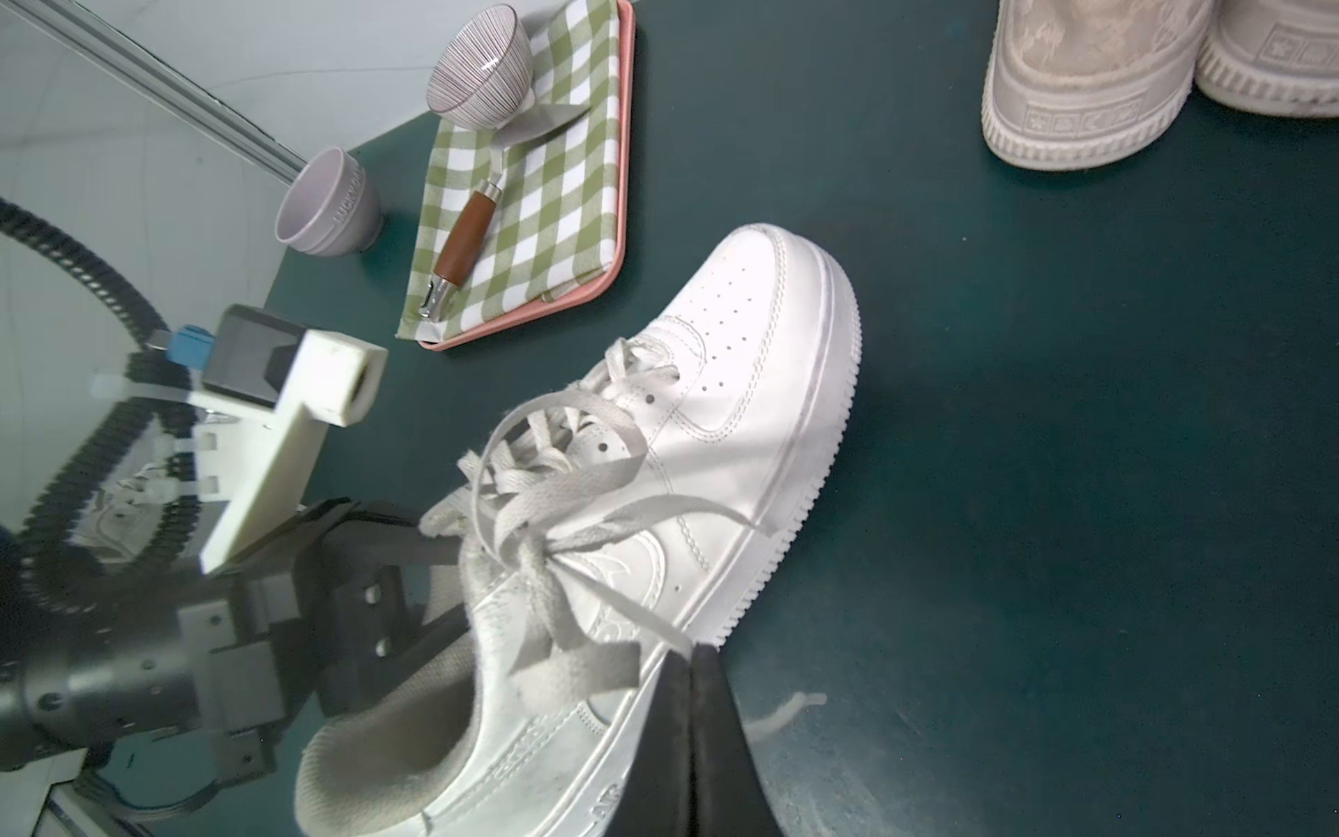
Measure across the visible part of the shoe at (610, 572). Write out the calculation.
Real size ≈ 11.7 cm
Edges: (468, 478), (719, 644)
Size in pixels = √((719 - 468)² + (644 - 478)²) = 301 px
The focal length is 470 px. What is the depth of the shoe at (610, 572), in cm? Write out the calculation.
Depth = focal length × real size / size in pixels = 470 × 11.7 / 301 = 18.3 cm
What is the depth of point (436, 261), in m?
0.403
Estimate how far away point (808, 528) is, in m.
0.231
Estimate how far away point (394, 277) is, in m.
0.496
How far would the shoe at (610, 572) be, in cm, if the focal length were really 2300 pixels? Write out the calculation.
Depth = focal length × real size / size in pixels = 2300 × 11.7 / 301 = 89.4 cm
